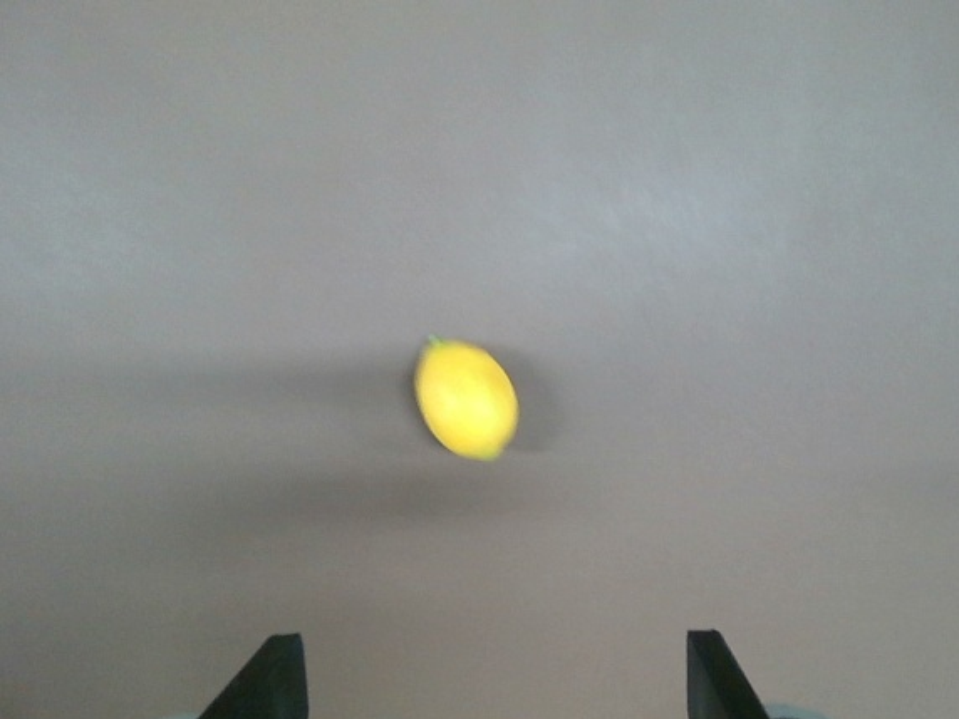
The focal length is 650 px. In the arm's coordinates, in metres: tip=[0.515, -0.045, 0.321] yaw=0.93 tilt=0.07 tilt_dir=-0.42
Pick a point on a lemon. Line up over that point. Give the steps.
Lemon: at (466, 401)
Spot straight below the gripper: (513, 412)
Gap right in the picture ≈ -0.031 m
Gap up in the picture ≈ 0.012 m
Picture right, in the arm's axes = (cos(yaw), sin(yaw)) = (cos(0.93), sin(0.93)) = (0.598, 0.802)
Picture up, in the arm's axes = (-sin(yaw), cos(yaw)) = (-0.802, 0.598)
Move = gap right · picture right + gap up · picture up = -0.031 · (0.598, 0.802) + 0.012 · (-0.802, 0.598) = (-0.028, -0.018) m
Target = tip + move = (0.515, -0.045) + (-0.028, -0.018) = (0.487, -0.063) m
Distance to move = √((-0.028)² + (-0.018)²) = 0.033 m
Lined up before moving (within 0.02 m)? 0.033 ≥ 0.02, so no
